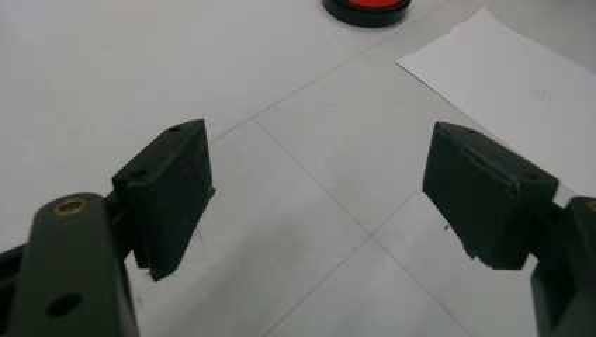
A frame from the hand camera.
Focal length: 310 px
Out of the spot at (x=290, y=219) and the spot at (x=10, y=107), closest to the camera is the spot at (x=290, y=219).
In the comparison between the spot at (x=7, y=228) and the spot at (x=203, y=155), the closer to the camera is the spot at (x=203, y=155).
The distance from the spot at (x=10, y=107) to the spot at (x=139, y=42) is 3.2 inches.
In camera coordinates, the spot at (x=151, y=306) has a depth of 4.8 inches.
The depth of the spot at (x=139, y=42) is 8.1 inches.
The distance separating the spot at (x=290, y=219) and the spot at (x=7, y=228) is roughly 4.9 inches.
